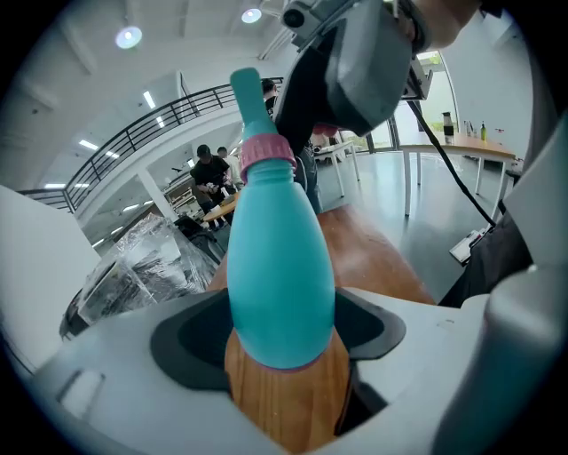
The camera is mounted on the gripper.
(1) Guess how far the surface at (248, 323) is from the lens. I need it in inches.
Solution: 2.5
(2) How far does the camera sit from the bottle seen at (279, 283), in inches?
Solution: 2.4
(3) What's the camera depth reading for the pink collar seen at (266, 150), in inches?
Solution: 2.7
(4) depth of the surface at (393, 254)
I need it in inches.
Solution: 10.1
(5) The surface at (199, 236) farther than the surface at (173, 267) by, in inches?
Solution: 31.3
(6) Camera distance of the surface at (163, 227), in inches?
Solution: 20.9
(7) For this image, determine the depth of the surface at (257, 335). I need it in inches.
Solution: 2.4
